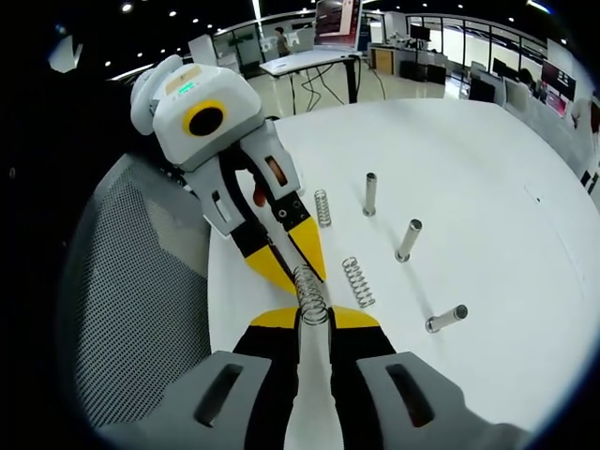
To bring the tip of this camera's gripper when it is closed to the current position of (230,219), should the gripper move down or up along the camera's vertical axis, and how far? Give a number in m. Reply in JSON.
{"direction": "up", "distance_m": 0.064}

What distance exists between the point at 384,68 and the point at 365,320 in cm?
502.5

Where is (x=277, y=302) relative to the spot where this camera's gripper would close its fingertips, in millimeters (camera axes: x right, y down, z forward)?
(-36, 21, 69)

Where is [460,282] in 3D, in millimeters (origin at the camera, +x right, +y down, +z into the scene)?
(167, 65, 163)

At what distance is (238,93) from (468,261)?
0.885 ft

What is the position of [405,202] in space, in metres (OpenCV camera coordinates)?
(0.132, -0.029, 0.246)

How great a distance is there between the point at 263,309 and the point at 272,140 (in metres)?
0.16

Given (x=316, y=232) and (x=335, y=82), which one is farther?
(x=335, y=82)

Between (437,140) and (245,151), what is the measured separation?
0.40 m

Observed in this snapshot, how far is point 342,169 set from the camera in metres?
0.31

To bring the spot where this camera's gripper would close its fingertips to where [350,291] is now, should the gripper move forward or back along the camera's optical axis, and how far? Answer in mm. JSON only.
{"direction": "forward", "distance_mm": 63}

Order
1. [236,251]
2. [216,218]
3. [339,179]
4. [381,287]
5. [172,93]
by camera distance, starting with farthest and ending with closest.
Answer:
1. [339,179]
2. [236,251]
3. [381,287]
4. [216,218]
5. [172,93]

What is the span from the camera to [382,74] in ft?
10.98

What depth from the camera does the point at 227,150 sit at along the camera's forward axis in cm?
13.8

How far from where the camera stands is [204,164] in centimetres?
13.4

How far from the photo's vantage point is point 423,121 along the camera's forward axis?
15.15 inches

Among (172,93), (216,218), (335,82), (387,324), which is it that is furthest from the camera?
(335,82)

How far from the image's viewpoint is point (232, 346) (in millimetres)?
168

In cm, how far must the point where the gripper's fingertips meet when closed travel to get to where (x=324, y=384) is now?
8.4

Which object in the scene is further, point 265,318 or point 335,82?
point 335,82

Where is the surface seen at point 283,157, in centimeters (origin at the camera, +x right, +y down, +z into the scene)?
(-1.8, -4.9, 14.4)

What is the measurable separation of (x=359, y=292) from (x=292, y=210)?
0.357 ft

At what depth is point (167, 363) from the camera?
134 mm

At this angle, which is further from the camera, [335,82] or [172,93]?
[335,82]

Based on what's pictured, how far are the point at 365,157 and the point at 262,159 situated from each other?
0.758 feet

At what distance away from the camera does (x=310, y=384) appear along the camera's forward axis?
0.14 m

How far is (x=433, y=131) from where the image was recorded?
13.89 inches
